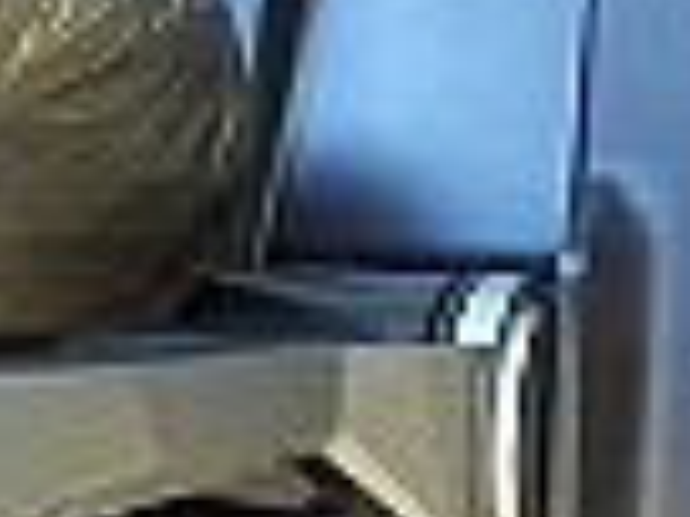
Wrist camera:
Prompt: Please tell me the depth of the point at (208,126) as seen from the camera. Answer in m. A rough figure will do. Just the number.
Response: 0.34

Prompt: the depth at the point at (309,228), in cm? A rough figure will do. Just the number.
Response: 50

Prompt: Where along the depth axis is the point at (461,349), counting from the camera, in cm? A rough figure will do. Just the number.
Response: 33

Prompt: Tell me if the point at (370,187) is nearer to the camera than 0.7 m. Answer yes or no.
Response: yes

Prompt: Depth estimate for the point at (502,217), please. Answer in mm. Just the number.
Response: 432

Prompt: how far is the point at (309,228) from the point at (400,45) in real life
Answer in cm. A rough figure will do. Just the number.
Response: 11

